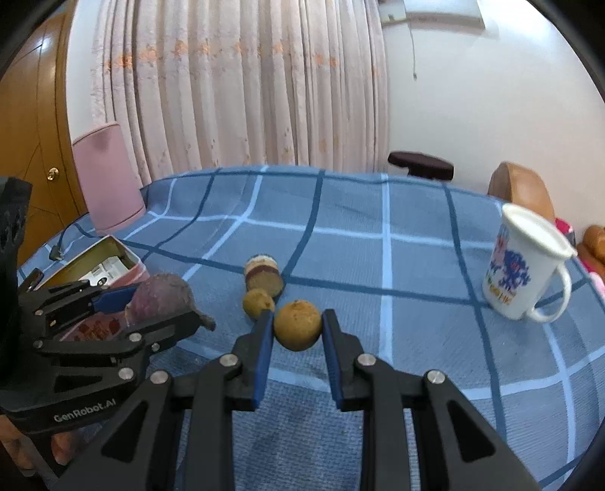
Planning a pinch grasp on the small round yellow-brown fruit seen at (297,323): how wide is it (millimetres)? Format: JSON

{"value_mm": 25}

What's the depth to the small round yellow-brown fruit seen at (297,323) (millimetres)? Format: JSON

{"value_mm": 107}

